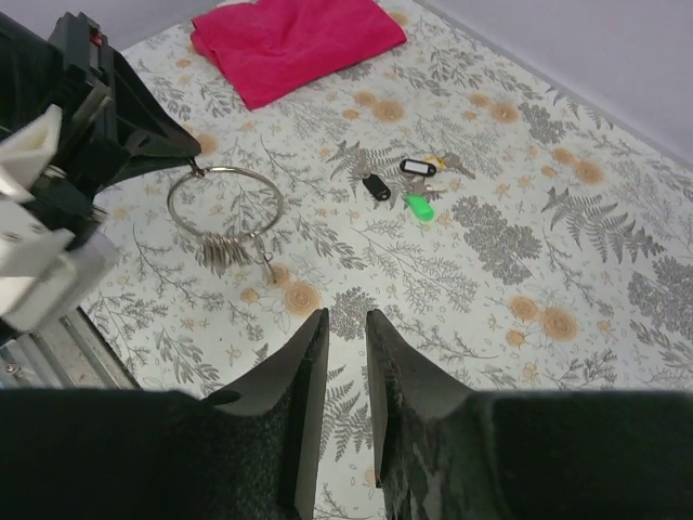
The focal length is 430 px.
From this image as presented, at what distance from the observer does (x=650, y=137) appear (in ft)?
2.014

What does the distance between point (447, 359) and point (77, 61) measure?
394mm

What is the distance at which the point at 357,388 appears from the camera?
0.430 m

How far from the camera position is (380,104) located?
0.617 m

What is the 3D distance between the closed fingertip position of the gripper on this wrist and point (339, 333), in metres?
0.312

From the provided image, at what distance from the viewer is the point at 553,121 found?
2.025 ft

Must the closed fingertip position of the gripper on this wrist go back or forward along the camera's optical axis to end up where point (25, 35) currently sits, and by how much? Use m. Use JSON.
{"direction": "forward", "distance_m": 0.029}

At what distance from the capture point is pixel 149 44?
0.655m

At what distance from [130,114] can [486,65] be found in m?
0.596

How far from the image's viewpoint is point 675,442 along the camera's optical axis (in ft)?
0.104

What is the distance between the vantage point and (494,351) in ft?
1.489

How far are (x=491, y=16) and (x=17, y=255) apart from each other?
0.770 m

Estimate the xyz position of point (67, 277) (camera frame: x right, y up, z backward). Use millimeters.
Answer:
(-99, -5, -146)

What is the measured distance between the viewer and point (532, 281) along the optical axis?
0.495 metres

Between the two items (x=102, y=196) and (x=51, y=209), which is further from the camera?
(x=102, y=196)

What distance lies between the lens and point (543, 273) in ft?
1.642

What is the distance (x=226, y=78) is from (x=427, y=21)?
1.168 feet

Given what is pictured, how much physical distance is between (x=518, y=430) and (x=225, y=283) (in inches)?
18.48

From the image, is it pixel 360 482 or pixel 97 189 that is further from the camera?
pixel 360 482

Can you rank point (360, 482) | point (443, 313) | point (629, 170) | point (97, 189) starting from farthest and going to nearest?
point (629, 170) > point (443, 313) > point (360, 482) > point (97, 189)

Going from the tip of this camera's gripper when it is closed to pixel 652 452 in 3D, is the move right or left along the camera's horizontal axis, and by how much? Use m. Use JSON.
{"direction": "right", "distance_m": 0.023}

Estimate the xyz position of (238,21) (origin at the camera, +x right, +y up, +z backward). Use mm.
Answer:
(-172, 376, -648)

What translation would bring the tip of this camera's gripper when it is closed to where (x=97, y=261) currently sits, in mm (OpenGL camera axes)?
(-90, 20, -2)

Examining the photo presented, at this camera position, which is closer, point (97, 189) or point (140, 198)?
point (97, 189)

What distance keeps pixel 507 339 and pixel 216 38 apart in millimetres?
592

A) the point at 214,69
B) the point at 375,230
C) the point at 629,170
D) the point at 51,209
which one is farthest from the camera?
the point at 214,69

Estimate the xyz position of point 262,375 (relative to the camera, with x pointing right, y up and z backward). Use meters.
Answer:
(-0.018, -0.023, -0.088)
